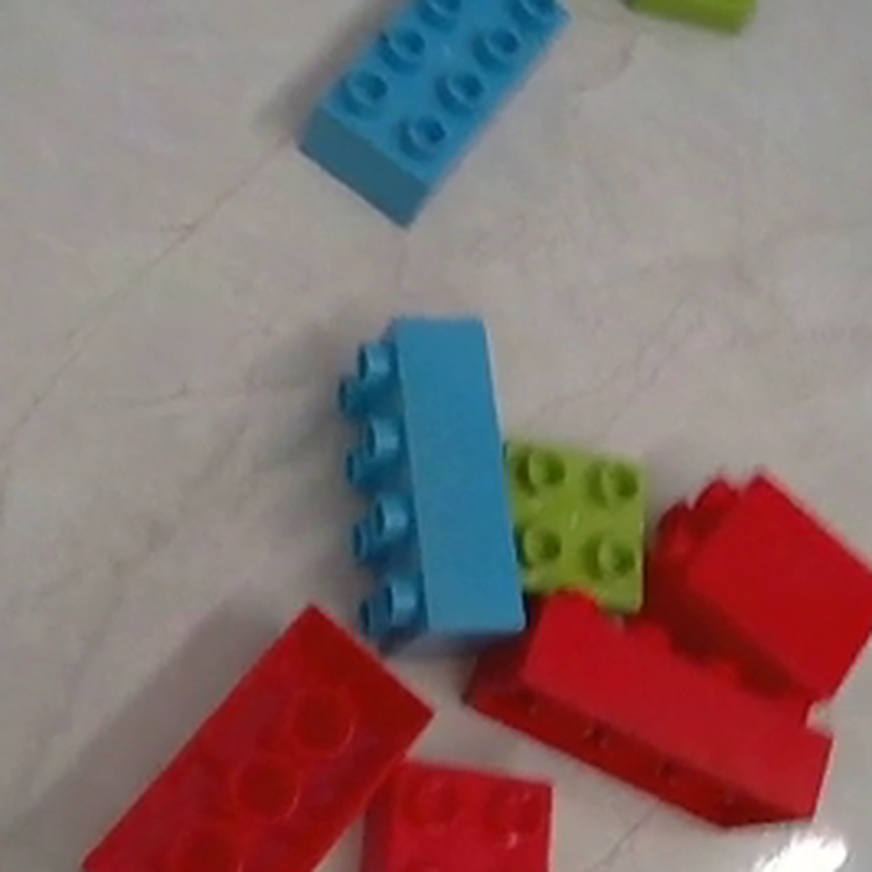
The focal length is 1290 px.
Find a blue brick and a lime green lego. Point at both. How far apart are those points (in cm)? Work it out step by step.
Blue brick: pixel (455, 53), depth ≈ 29.1 cm
Lime green lego: pixel (576, 507), depth ≈ 26.3 cm
Offset in the image plane ≈ 10.5 cm
Depth offset = 29.1 − 26.3 = 2.8 cm
Straight-line distance = √(offset in the image plane² + depth offset²) = √(10.5² + 2.8²) = 10.9 cm
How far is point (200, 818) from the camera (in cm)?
22.6
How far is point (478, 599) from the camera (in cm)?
23.9
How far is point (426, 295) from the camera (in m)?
0.291
